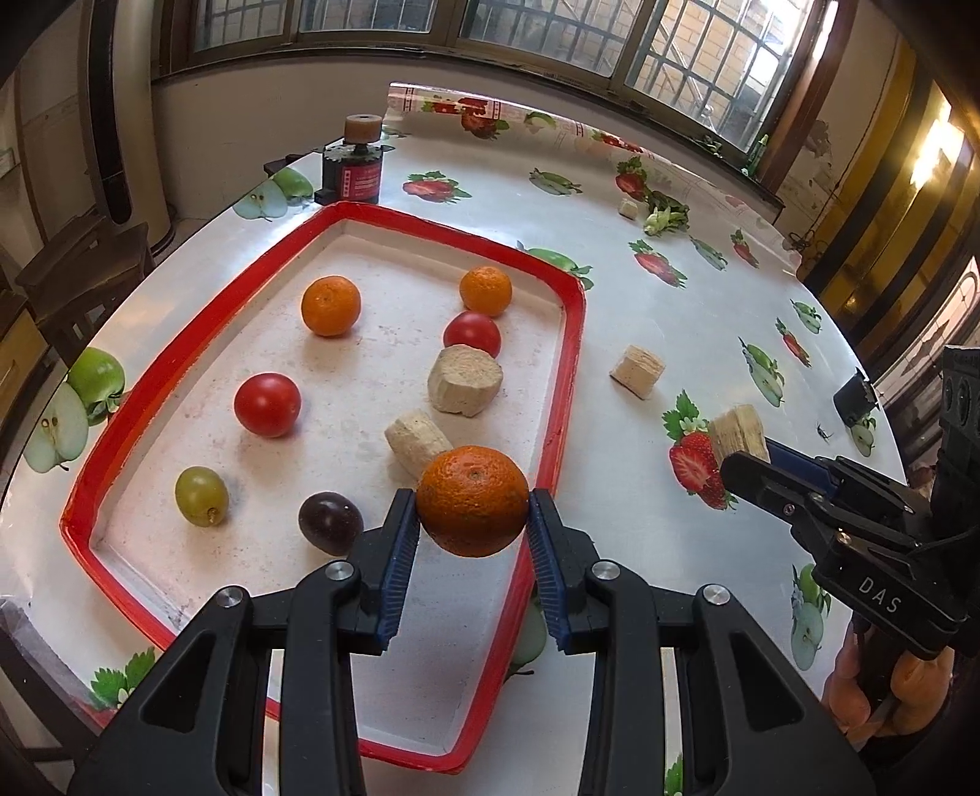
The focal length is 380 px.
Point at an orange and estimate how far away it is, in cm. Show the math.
Pixel: (471, 496)
Edge pixels: (416, 501), (528, 501)
Size in pixels = 528 - 416 = 112 px
Real size: about 3.5 cm
Depth = focal length * real size / size in pixels = 380 * 3.5 / 112 = 11.9 cm
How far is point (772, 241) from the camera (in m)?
0.54
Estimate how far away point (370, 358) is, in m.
0.21
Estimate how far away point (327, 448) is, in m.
0.18
